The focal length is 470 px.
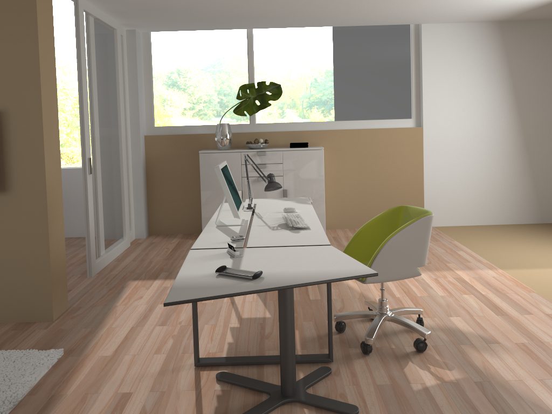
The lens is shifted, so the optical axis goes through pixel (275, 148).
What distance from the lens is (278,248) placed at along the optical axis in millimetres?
2644

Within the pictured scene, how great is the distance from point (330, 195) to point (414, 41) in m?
2.29

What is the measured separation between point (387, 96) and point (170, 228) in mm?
3330

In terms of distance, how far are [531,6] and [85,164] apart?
16.5 ft

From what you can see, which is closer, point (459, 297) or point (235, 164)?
point (459, 297)

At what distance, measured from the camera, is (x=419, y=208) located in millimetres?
3113

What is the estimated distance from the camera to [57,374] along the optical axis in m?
2.70

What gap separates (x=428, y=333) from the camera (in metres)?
2.82

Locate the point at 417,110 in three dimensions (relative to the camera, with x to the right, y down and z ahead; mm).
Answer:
(1859, -493, 6233)

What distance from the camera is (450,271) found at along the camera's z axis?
434 cm

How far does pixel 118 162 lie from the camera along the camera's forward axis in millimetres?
5397

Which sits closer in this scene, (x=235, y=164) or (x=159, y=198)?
(x=235, y=164)

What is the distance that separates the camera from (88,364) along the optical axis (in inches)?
111

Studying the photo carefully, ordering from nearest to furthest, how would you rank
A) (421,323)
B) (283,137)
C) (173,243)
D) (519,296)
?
(421,323)
(519,296)
(173,243)
(283,137)

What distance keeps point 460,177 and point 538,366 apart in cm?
378

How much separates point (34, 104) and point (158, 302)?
1.77 metres

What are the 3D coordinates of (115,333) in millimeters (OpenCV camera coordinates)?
(-1093, 1261, 3223)

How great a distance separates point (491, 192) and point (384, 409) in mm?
4587

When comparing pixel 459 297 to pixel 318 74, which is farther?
pixel 318 74

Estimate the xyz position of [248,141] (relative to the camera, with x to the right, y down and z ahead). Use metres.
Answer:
(-0.36, -0.09, 6.15)

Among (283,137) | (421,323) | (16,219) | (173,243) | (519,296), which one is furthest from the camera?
(283,137)

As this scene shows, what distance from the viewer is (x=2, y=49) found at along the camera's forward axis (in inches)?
133

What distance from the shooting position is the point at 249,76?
6.21 meters
